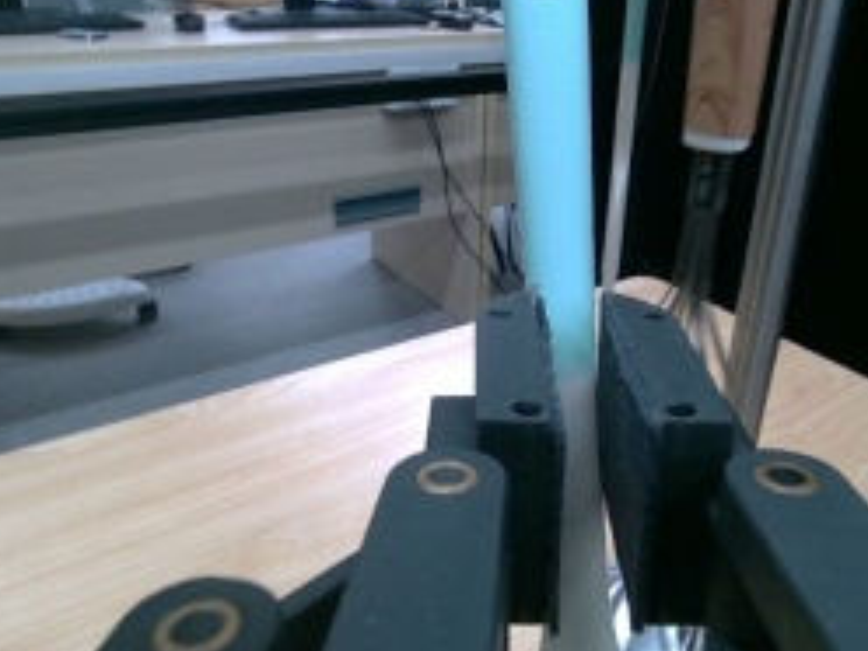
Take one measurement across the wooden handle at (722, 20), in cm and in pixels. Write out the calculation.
Real span: about 2.1 cm
Edges: (694, 16), (770, 27)
Apparent span = sqrt((770 - 694)^2 + (27 - 16)^2) = 77 px
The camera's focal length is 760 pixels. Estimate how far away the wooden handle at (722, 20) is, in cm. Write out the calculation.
Distance = focal length * real span / apparent span = 760 * 2.1 / 77 = 20.7 cm
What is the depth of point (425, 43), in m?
1.568
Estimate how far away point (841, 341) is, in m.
1.401
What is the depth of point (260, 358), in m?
1.803
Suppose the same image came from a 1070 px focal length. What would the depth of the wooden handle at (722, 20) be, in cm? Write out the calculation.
Distance = focal length * real span / apparent span = 1070 * 2.1 / 77 = 29.2 cm
